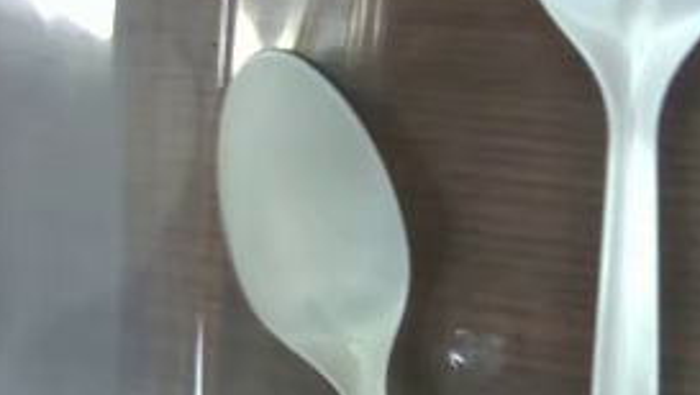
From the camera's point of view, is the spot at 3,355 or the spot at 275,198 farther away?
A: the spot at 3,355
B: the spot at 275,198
A
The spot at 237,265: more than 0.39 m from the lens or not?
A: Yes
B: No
B
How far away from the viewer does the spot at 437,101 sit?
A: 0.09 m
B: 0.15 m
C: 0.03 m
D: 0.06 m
B
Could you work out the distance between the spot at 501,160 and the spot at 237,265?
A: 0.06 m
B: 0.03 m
A
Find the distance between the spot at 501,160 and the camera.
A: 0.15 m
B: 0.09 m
A
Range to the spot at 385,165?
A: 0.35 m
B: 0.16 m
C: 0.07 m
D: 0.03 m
B
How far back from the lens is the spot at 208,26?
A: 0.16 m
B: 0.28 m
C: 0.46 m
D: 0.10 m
A
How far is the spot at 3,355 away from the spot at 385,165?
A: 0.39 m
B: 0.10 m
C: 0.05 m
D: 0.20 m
B
